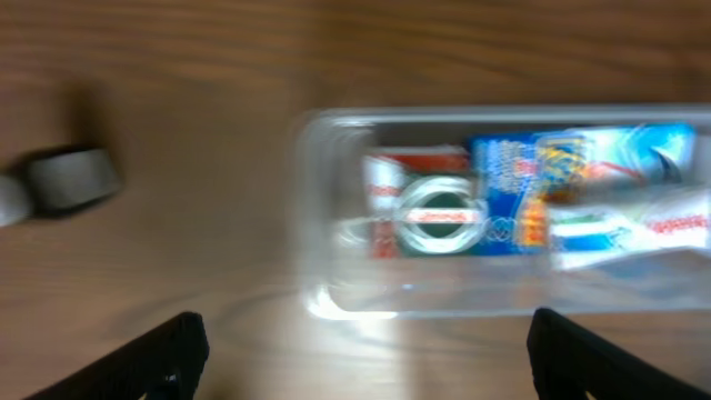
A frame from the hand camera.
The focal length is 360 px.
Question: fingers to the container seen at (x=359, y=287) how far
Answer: 24.4 cm

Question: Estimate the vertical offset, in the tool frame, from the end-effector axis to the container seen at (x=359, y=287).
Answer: 14.7 cm down

